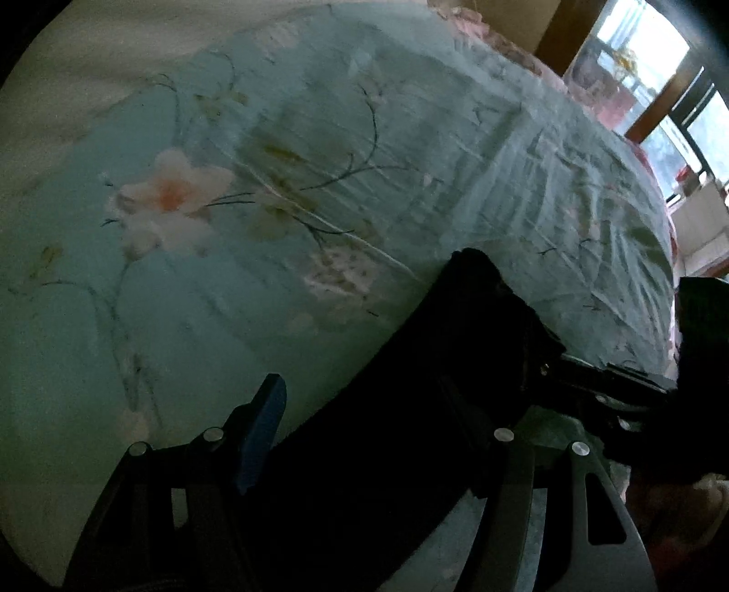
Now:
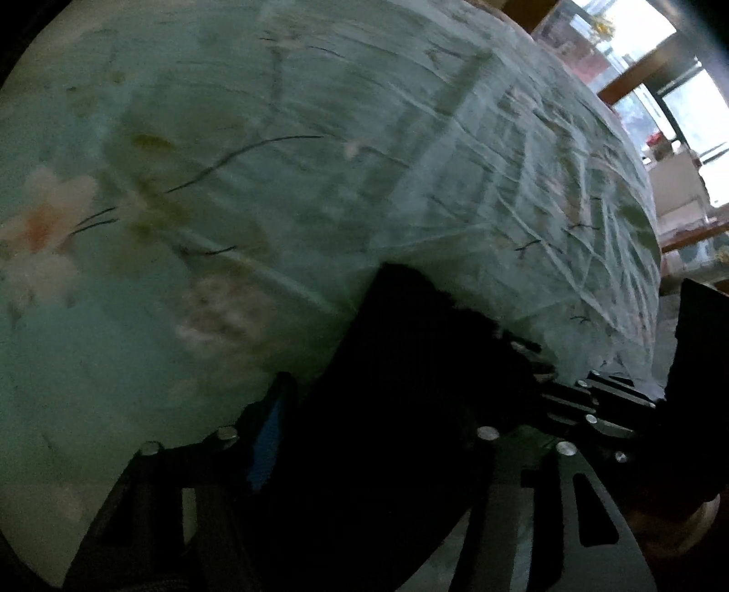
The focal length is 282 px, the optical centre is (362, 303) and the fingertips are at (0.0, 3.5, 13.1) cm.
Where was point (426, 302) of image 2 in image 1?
[483, 276]
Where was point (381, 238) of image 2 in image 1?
[448, 237]
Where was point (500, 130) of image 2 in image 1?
[528, 170]
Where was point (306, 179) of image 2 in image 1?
[399, 195]
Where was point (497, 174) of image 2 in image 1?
[524, 201]
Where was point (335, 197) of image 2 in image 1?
[418, 208]
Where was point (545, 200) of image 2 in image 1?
[561, 221]
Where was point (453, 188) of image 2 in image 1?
[494, 209]
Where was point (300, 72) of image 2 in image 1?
[389, 122]
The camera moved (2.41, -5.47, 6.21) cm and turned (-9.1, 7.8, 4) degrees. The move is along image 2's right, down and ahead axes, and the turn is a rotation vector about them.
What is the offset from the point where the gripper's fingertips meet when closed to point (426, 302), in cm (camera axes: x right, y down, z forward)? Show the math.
Same point in image 1: (483, 276)
Lens distortion: small
Corrected for the turn = (483, 276) rotated by (9.1, -7.8, -4) degrees = (439, 225)
Parallax in y = 225 - 302 = -77 px
Pixels from centre = 225 - 303 = -78 px
Depth = (focal length * move down - pixels from centre * move ahead) / parallax = (282 * (-5.47) - (-78) * 6.21) / (-77) = (-1542.54 - (-484.38)) / (-77) = -1058.16 / (-77) = 13.7 cm
Right of the camera = (x - centre x) * depth / focal length = (426 - 362) * 13.7 / 282 = 3.1 cm
Down from the camera = (y - centre y) * depth / focal length = (302 - 303) * 13.7 / 282 = 0.0 cm
Offset = (right, down, depth) - fingertips = (3.1, 0.0, 13.7) - (0.0, 3.5, 13.1) = (3.1, -3.5, 0.6) cm
Between the fingers? no
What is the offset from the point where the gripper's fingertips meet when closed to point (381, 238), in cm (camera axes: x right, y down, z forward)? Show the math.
Same point in image 1: (448, 237)
Lens distortion: too large to triangulate
Depth ≈ 14.2 cm
Right of the camera = (x - centre x) * depth / focal length = (381 - 362) * 14.2 / 282 = 1.0 cm
Down from the camera = (y - centre y) * depth / focal length = (238 - 303) * 14.2 / 282 = -3.3 cm
Offset = (right, down, depth) - fingertips = (1.0, -3.3, 14.2) - (0.0, 3.5, 13.1) = (1.0, -6.8, 1.1) cm
Between the fingers? no
